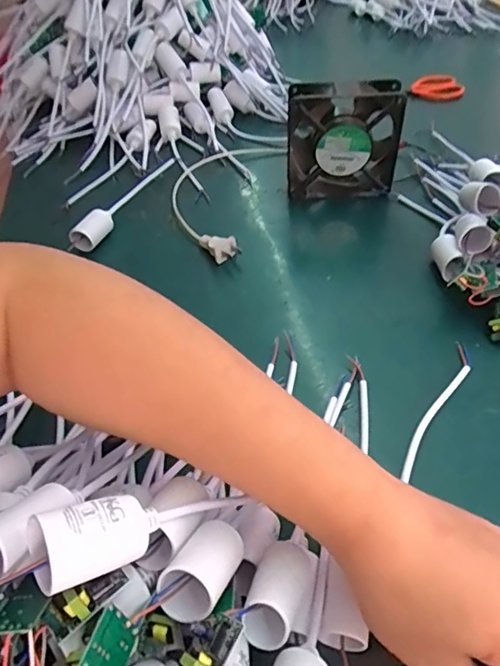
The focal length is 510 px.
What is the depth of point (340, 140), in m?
0.54
